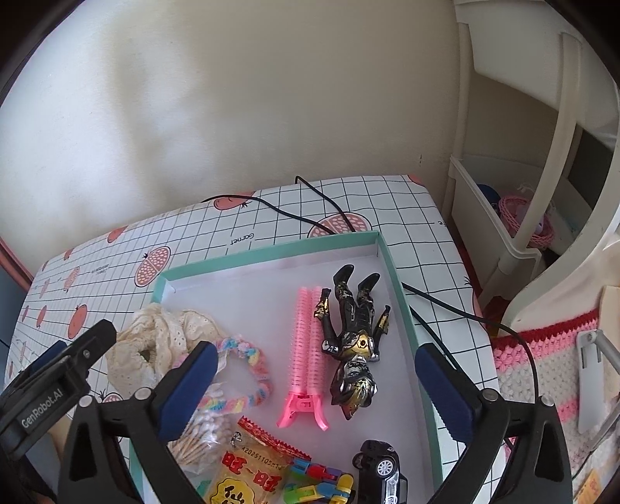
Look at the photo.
nearer the camera? pixel (x=427, y=300) or pixel (x=193, y=183) Pixel (x=427, y=300)
nearer the camera? pixel (x=407, y=259) or pixel (x=299, y=402) Pixel (x=299, y=402)
nearer the camera? pixel (x=318, y=94) or pixel (x=126, y=194) Pixel (x=318, y=94)
